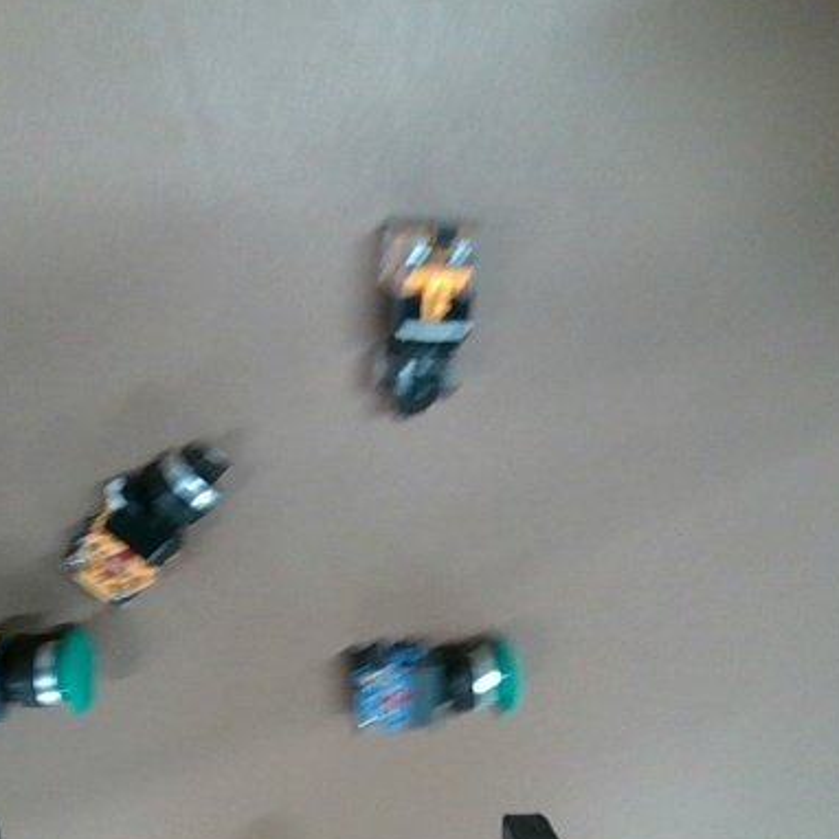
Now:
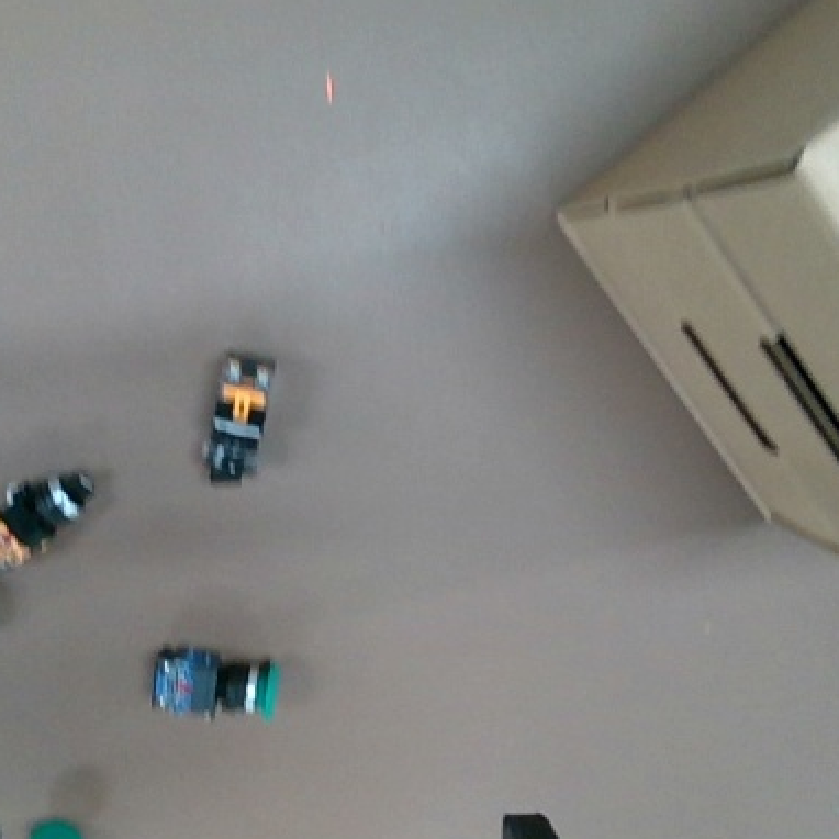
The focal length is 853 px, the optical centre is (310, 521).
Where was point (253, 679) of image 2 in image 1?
[484, 666]
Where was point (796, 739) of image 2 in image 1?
out of view
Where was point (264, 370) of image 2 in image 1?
[463, 237]
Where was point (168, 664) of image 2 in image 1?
[367, 672]
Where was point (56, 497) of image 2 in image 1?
[182, 486]
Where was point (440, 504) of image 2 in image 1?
[700, 376]
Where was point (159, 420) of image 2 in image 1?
[301, 342]
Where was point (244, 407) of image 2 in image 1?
[440, 298]
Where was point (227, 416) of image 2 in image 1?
[415, 316]
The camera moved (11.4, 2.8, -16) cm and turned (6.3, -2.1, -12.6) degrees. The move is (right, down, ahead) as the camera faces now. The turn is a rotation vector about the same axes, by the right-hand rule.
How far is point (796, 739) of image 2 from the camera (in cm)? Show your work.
Match in image 1: out of view, so can't triangulate
Depth ≈ 59.1 cm
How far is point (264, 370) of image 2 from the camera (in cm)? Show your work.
Match in image 1: (463, 237)
Lens distortion: small
With the camera's turn undone = (463, 237) rotated by (-6.3, 2.1, 12.6) degrees = (538, 378)
Disparity in x = 538 - 264 = 274 px
Pixels from centre = 538 - 310 = 228 px
Depth = (focal length * move right - pixels from centre * move ahead) / disparity = (853 * 11.4 - 228 * (-16)) / 274 = (9724.2 - (-3648)) / 274 = 13372.2 / 274 = 48.8 cm
